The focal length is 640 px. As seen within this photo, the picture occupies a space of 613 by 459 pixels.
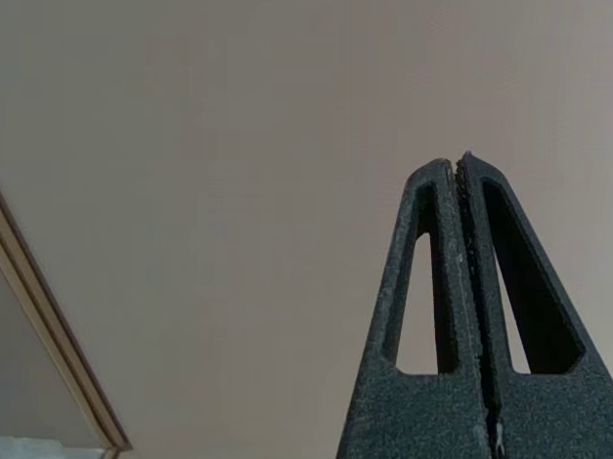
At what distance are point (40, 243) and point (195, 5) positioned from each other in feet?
1.048

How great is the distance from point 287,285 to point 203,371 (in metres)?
0.182

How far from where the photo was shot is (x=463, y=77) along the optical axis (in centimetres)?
49.2

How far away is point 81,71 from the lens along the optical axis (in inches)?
21.68

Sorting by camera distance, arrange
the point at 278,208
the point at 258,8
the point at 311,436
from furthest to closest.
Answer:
the point at 311,436, the point at 278,208, the point at 258,8

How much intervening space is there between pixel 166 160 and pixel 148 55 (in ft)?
0.328

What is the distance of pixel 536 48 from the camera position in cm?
46.6

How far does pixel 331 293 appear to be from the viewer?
66.3 centimetres

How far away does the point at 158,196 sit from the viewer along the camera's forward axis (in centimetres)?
62.0

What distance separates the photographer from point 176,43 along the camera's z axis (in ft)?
1.703

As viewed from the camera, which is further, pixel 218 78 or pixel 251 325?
pixel 251 325

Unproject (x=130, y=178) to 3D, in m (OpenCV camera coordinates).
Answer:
(-0.157, -0.047, 0.612)

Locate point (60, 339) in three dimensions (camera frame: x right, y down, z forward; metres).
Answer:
(-0.279, 0.127, 0.789)

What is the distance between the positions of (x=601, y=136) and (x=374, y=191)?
0.201 meters

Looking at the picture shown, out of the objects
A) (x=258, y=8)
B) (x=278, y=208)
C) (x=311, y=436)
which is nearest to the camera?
(x=258, y=8)

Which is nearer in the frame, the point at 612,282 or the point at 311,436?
the point at 612,282

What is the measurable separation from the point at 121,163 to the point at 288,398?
0.350m

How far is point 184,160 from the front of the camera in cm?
58.9

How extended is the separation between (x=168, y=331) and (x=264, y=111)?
0.308 metres

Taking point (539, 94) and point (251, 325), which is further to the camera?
point (251, 325)

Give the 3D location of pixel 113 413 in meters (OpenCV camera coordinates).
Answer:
(-0.239, 0.234, 0.862)

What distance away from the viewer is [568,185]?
53.6 cm

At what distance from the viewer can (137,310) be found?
0.724 metres
